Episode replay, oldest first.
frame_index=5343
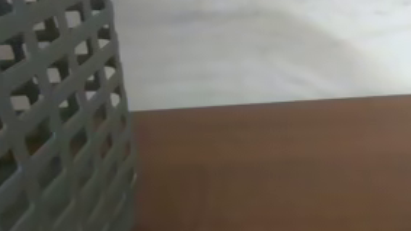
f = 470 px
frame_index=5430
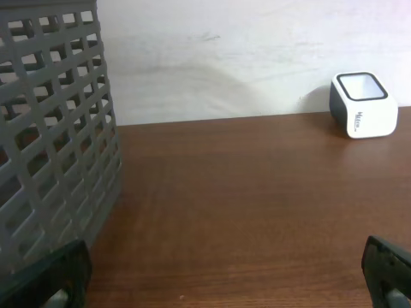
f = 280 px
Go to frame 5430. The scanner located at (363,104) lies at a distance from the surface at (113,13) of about 498 mm.
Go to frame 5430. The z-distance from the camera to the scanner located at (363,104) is 459 mm.
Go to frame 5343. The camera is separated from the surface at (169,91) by 672 mm.
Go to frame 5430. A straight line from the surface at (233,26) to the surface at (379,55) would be 303 mm long.
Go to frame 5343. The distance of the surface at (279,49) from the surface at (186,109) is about 152 mm.
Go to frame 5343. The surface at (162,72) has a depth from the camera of 663 mm.
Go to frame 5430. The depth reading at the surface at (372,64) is 549 mm.
